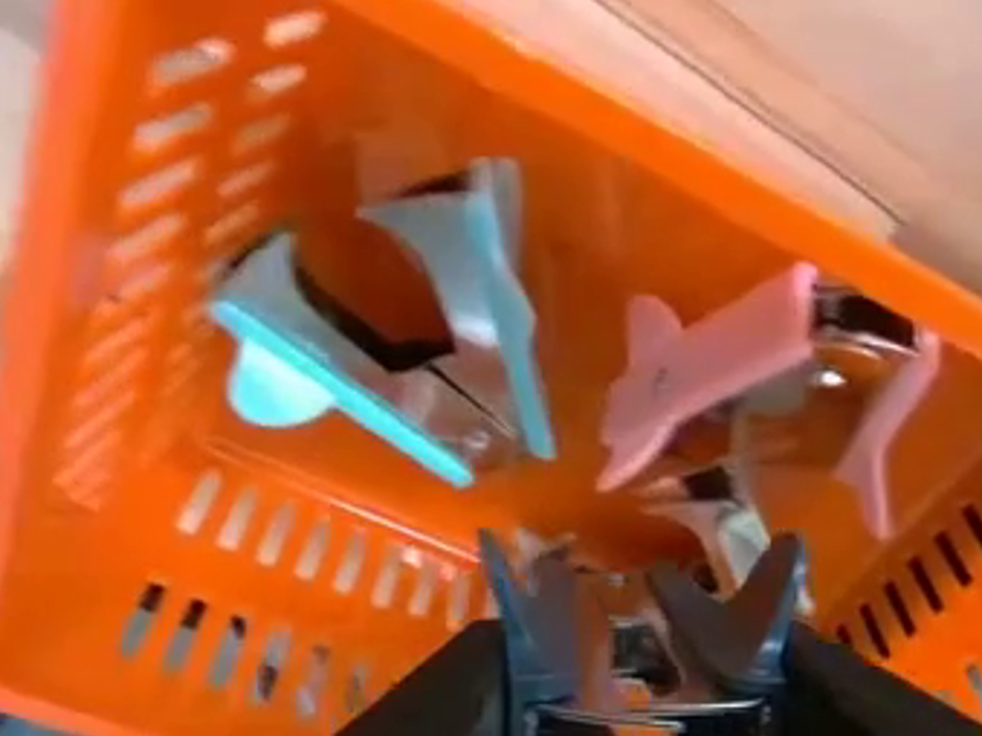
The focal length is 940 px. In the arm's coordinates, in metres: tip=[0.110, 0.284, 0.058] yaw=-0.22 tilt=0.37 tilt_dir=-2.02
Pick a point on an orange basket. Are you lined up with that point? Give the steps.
Orange basket: pixel (134, 523)
Going straight down, the gripper lands at: (654, 348)
Gap right in the image ≈ -0.078 m
Gap up in the image ≈ -0.012 m
Image right, in the arm's axes = (cos(yaw), sin(yaw)) = (cos(-0.22), sin(-0.22)) = (0.976, -0.218)
Image up, in the arm's axes = (-sin(yaw), cos(yaw)) = (0.218, 0.976)
Move = gap right × image right + gap up × image up = -0.078 × (0.976, -0.218) + (-0.012) × (0.218, 0.976) = (-0.079, 0.005) m
Goal = tip + move = (0.110, 0.284) + (-0.079, 0.005) = (0.031, 0.289) m
Length of the move = √((-0.079)² + 0.005²) = 0.079 m
Lined up (within 0.02 m)? 0.079 ≥ 0.02, so no
